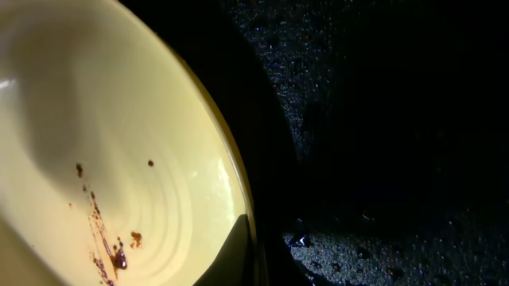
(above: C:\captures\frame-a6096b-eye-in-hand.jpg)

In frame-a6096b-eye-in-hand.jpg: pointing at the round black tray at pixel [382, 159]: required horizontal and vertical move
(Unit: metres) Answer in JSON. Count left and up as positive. {"left_m": -0.039, "up_m": 0.034}
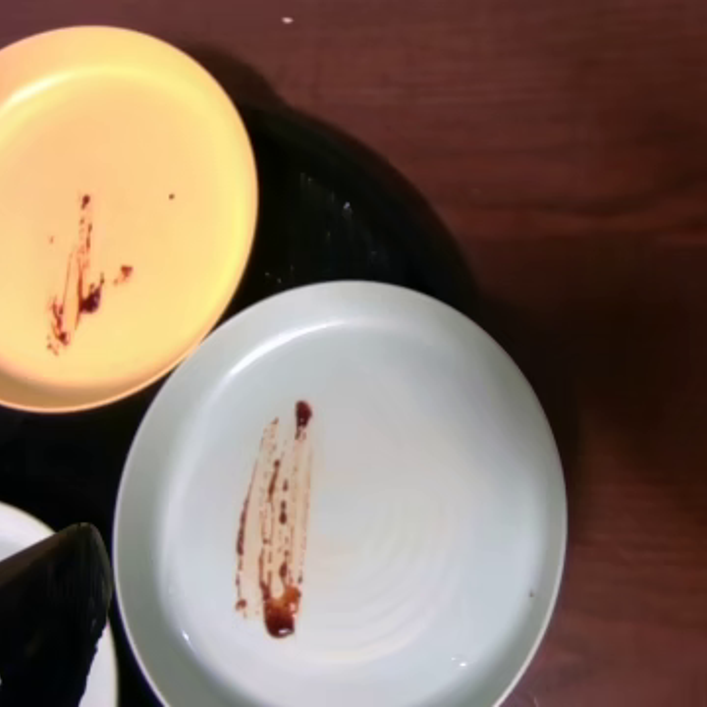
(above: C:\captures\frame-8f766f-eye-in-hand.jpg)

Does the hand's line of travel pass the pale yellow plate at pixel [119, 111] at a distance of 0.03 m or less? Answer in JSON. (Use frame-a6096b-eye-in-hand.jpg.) {"value": false}
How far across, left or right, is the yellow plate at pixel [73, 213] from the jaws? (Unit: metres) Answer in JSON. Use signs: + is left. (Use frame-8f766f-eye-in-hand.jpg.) {"left_m": 0.173}
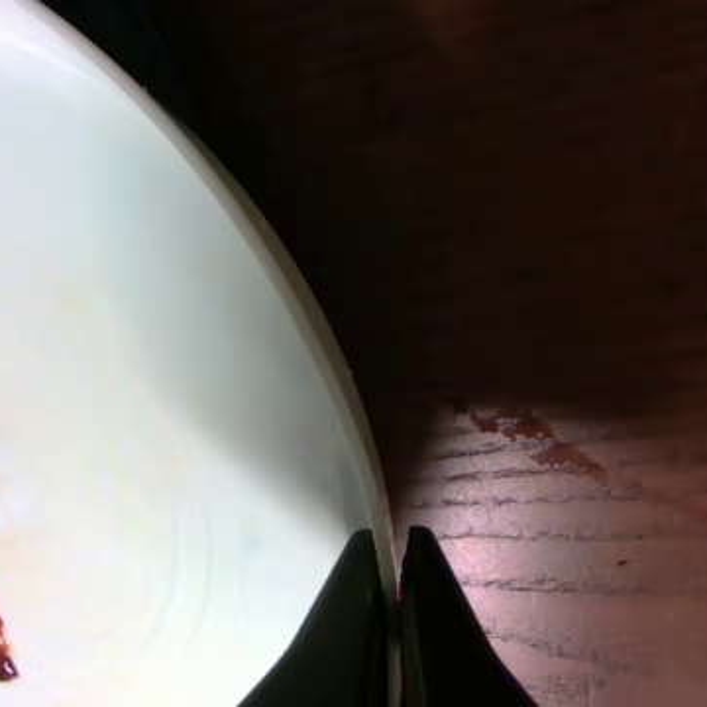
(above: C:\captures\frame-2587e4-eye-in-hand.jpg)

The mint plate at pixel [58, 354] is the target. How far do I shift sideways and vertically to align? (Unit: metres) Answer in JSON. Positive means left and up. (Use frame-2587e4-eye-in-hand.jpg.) {"left_m": 0.057, "up_m": 0.024}
